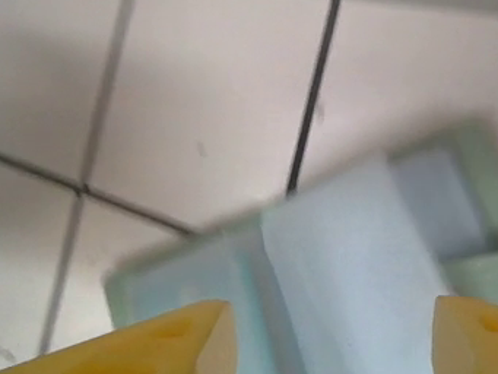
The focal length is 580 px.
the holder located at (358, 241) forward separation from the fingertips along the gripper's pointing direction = 8.2 cm.
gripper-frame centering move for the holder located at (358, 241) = 1.0 cm to the right and 4.8 cm down.
